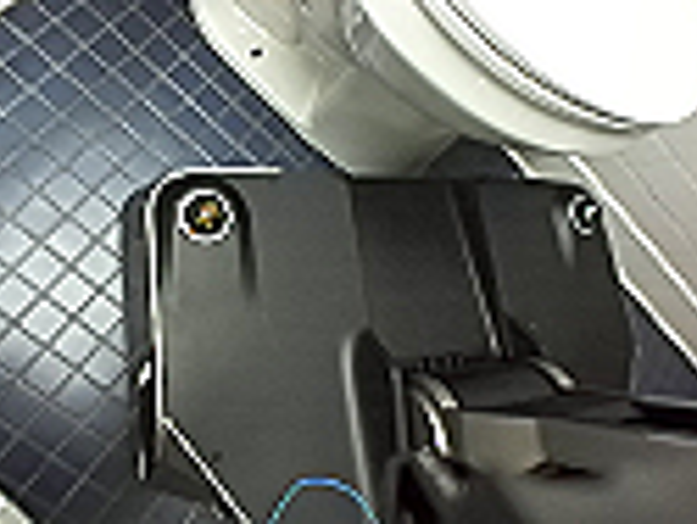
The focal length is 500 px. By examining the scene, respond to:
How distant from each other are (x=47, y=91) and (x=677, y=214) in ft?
3.62

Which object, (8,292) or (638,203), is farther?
(638,203)

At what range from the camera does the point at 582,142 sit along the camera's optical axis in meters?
0.57

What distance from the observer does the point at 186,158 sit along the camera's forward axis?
783mm

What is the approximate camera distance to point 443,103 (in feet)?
1.78

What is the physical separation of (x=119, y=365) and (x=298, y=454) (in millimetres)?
356

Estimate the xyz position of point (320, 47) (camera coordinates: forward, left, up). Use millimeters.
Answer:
(870, 49, 370)

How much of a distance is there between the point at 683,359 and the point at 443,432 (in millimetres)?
1065

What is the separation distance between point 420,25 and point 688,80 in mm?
313

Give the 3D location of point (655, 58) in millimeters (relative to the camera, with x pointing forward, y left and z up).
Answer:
(543, -319, 212)

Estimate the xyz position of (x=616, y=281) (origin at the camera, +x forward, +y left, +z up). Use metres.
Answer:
(0.720, -0.375, -0.028)

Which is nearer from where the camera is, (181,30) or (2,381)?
(2,381)

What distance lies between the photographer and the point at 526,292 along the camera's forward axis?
2.127 ft

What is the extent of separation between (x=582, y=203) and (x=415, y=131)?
0.26 meters

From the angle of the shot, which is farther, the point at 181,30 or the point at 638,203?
the point at 638,203

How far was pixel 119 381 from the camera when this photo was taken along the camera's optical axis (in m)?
0.69

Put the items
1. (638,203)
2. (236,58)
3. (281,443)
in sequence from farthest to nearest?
(638,203) → (236,58) → (281,443)

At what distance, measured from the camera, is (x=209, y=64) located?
0.82 metres

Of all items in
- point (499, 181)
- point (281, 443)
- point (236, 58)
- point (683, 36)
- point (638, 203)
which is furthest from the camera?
point (638, 203)

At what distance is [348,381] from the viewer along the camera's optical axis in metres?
0.52

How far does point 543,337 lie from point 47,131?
2.416 feet

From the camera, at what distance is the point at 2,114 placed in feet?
2.22

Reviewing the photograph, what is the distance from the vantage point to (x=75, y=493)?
2.117ft
